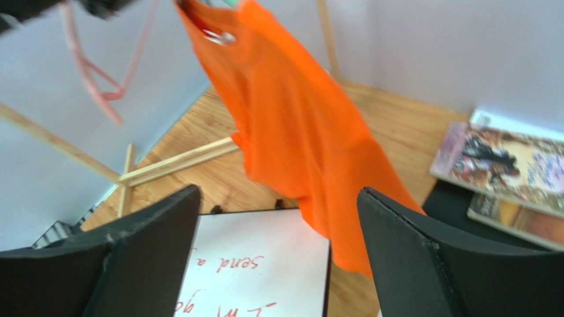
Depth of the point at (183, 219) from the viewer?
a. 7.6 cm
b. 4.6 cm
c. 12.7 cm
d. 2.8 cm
c
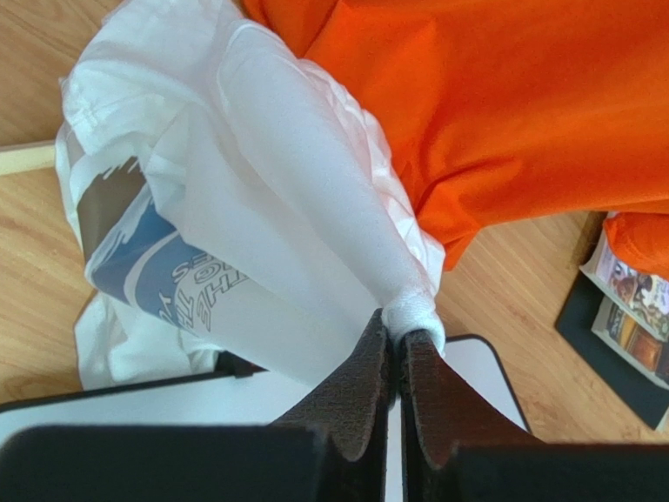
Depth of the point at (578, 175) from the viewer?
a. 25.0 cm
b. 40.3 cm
b
